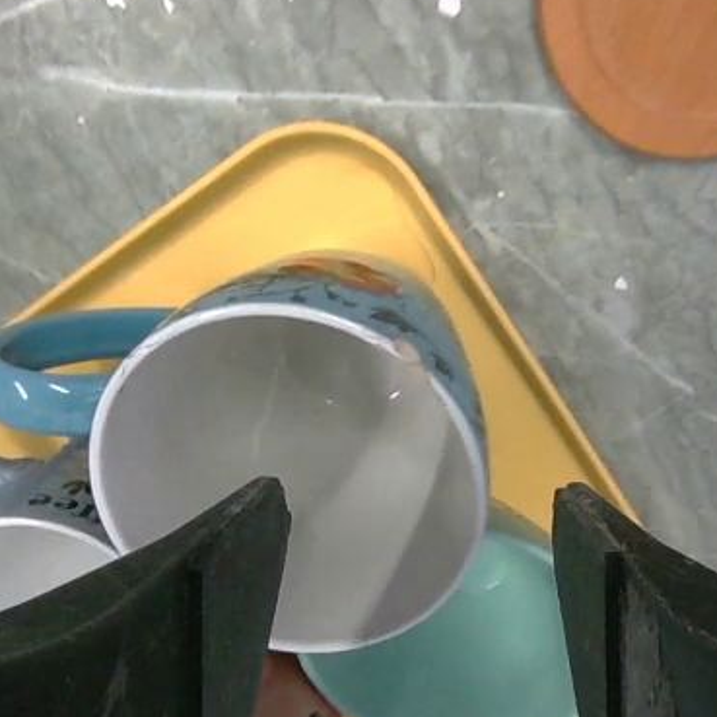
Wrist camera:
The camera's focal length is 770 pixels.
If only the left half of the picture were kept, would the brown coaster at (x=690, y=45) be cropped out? Yes.
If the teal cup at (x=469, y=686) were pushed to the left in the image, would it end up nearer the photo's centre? Yes.
